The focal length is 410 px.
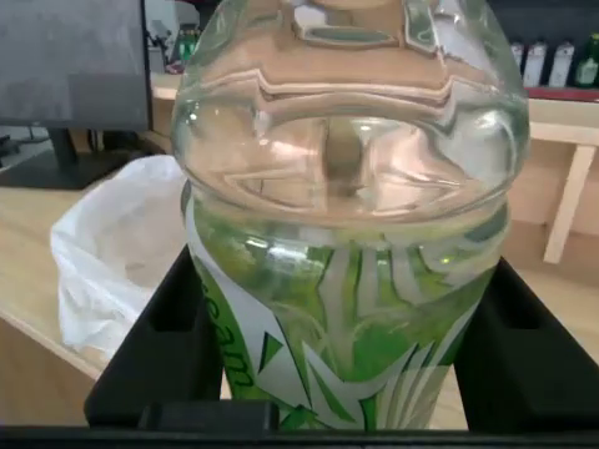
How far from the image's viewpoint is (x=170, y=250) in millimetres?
574

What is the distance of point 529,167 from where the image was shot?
1.816ft

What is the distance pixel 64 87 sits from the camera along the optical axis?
782 millimetres

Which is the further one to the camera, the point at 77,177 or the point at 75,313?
the point at 77,177

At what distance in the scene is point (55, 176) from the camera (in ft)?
2.75

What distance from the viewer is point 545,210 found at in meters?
0.57

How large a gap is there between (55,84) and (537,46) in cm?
174.7

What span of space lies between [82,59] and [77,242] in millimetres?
468

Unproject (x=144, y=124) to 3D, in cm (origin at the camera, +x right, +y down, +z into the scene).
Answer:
(-29.2, -18.9, 76.1)

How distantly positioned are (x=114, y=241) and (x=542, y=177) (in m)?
0.58

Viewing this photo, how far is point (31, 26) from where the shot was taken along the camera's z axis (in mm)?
767

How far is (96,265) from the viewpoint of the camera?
474mm

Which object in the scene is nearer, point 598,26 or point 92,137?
point 92,137

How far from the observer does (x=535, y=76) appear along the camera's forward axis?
5.519ft

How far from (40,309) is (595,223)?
71.1cm

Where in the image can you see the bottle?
(342,250)

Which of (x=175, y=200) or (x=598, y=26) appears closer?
(x=175, y=200)

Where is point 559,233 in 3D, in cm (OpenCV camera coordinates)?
(30.7, 1.1, 47.1)
